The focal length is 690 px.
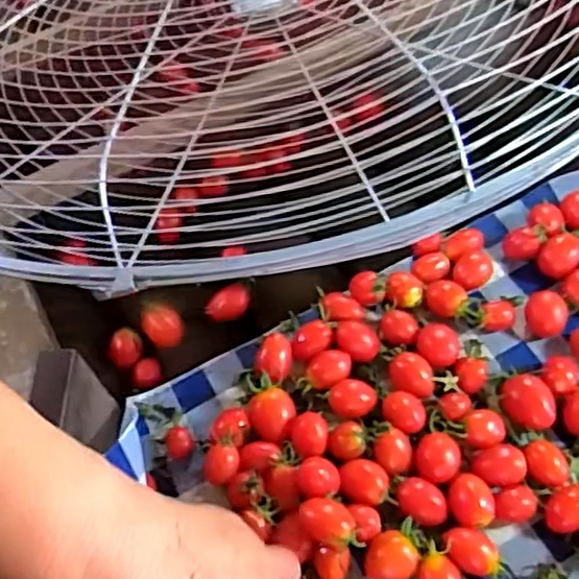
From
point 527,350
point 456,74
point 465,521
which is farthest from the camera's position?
point 456,74

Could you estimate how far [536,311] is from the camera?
0.461 m

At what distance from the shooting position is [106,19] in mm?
658

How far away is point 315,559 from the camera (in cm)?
38.7

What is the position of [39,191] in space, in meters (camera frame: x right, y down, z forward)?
(-0.193, -0.076, 0.538)

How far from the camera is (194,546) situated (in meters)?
0.295

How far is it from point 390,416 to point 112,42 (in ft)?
1.458

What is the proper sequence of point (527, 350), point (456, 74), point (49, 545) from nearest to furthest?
1. point (49, 545)
2. point (527, 350)
3. point (456, 74)

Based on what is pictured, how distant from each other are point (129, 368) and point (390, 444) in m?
0.225

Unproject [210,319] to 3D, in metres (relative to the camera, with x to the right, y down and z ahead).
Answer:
(-0.063, 0.024, 0.549)

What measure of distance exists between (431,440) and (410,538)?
60 mm

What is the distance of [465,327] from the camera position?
47.1 cm

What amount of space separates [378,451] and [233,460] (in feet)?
0.286

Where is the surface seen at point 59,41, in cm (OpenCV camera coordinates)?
(-22.5, -24.4, 68.7)

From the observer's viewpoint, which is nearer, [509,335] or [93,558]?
[93,558]

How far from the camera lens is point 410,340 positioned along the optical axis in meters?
0.457

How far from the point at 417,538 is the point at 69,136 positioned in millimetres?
424

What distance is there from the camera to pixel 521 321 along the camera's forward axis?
47.3 centimetres

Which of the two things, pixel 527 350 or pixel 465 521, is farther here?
pixel 527 350

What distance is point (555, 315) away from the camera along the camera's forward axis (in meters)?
0.457

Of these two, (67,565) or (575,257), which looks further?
(575,257)

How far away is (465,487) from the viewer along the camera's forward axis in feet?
1.306

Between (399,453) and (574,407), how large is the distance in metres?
0.112
